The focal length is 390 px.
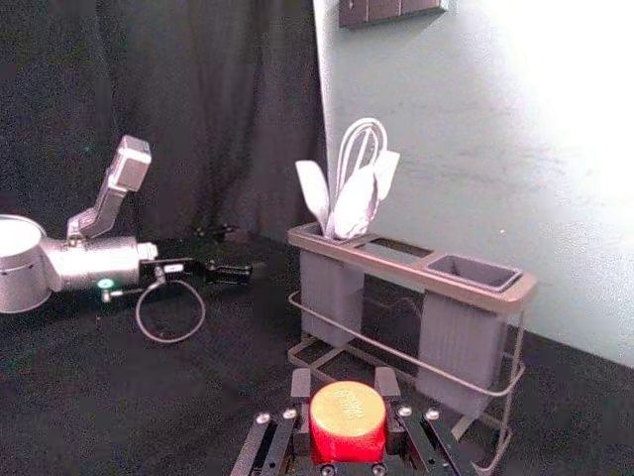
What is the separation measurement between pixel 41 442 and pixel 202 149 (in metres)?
0.701

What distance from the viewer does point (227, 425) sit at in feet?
1.231

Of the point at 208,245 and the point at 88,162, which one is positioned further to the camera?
the point at 88,162

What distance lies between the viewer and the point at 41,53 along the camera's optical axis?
0.692m

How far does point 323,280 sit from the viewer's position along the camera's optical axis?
0.407 metres

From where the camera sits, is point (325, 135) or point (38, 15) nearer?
point (38, 15)

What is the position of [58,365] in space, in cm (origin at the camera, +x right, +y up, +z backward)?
(-30.8, -15.2, -46.3)

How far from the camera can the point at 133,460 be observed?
0.340 metres

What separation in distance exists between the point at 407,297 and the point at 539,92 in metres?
0.456

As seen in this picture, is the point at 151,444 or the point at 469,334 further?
the point at 151,444

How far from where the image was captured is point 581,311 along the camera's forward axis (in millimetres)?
753

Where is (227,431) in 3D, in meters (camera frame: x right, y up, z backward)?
(-0.085, -0.183, -0.369)

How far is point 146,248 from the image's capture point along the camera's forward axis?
47.1 centimetres

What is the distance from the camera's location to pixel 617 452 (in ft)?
1.132

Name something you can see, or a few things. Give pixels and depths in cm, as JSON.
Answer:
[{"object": "red cap", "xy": [347, 421], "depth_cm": 13.2}]

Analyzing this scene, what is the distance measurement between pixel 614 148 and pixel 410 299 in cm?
43.7

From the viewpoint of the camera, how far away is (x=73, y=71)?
0.727m

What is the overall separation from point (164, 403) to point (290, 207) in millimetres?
740
